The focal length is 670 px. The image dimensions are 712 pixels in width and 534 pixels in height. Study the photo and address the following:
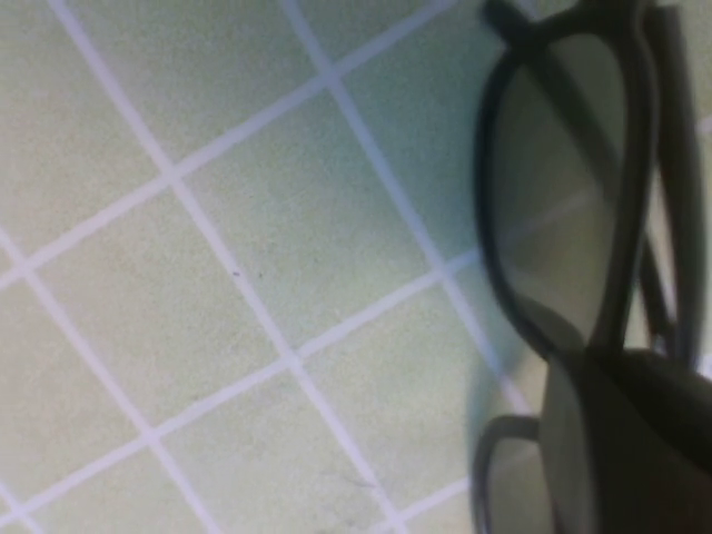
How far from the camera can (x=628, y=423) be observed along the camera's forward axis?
0.090 metres

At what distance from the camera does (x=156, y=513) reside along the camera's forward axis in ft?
0.552

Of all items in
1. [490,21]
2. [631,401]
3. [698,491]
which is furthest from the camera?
[490,21]

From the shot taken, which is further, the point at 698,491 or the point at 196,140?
the point at 196,140

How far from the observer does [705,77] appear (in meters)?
0.142

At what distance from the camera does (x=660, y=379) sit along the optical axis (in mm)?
103

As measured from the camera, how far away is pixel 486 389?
15.9cm

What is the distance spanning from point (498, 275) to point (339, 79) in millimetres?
55

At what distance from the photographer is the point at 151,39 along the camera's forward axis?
14.4 cm

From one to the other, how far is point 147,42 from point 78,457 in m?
0.098

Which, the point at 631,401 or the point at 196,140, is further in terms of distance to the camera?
the point at 196,140

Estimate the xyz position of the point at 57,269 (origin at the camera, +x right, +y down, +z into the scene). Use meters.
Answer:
(-0.067, -0.003, 0.154)

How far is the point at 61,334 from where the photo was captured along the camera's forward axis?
157 millimetres

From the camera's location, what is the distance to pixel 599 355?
115mm

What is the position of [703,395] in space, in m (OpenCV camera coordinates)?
(0.051, 0.016, 0.098)

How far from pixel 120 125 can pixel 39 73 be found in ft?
0.065

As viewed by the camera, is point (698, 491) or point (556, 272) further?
point (556, 272)

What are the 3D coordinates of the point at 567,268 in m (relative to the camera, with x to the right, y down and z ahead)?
(0.048, -0.003, 0.152)

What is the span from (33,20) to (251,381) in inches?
3.59

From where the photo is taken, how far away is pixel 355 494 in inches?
6.54

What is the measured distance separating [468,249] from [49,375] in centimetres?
10.2

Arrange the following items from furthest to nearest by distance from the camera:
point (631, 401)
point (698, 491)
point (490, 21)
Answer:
point (490, 21) > point (631, 401) > point (698, 491)

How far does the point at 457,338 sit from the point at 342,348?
2.7 cm
